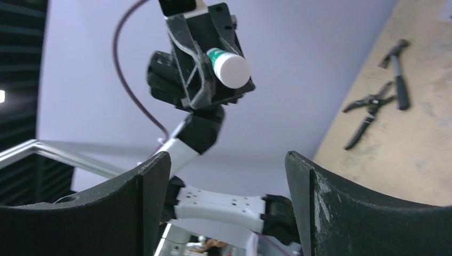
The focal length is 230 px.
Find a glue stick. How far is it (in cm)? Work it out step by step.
Location: (231, 66)
Edge pixels: (216, 77), (238, 55)
Size in pixels = √((238 - 216)² + (77 - 55)²) = 31 px
Physical size ≈ 1.8 cm
Distance from the camera = focal length × physical size / size in pixels = 230 × 1.8 / 31 = 13.4 cm
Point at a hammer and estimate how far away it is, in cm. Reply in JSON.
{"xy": [393, 55], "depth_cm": 48.6}
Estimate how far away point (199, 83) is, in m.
0.233
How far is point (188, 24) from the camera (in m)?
0.250
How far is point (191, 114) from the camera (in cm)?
36.6
